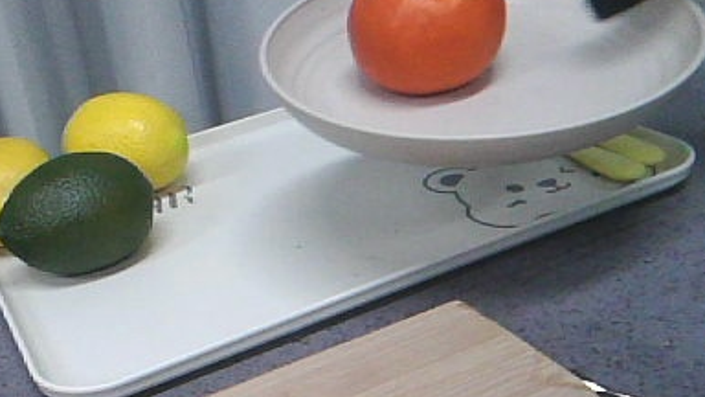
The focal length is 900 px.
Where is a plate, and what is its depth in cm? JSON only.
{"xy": [573, 78], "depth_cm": 42.2}
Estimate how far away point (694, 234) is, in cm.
44.1
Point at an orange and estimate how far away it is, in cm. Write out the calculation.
Pixel: (426, 15)
Edges: (349, 41), (504, 2)
Size in pixels = √((504 − 349)² + (41 − 2)²) = 160 px
Physical size ≈ 7.0 cm
Depth = focal length × physical size ÷ size in pixels = 900 × 7.0 ÷ 160 = 39.4 cm
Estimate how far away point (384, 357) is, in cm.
36.9
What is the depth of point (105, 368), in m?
0.418
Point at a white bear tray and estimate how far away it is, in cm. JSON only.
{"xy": [289, 230], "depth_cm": 51.2}
